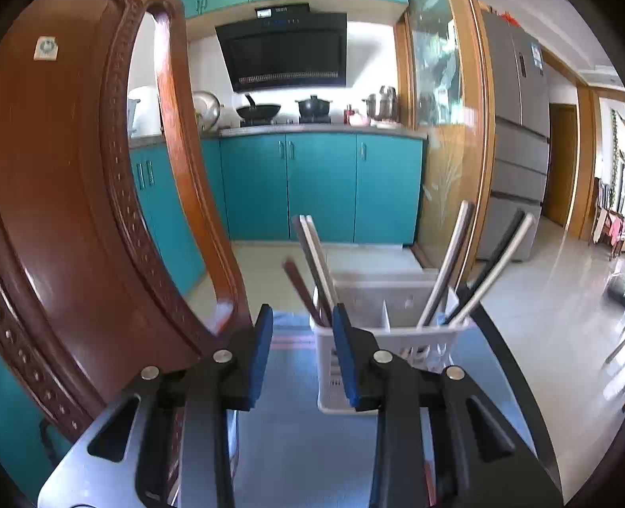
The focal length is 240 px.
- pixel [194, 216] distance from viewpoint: 26 centimeters.
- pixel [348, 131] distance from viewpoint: 130 centimeters.
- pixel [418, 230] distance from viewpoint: 156 centimeters.
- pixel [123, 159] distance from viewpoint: 14 centimeters.
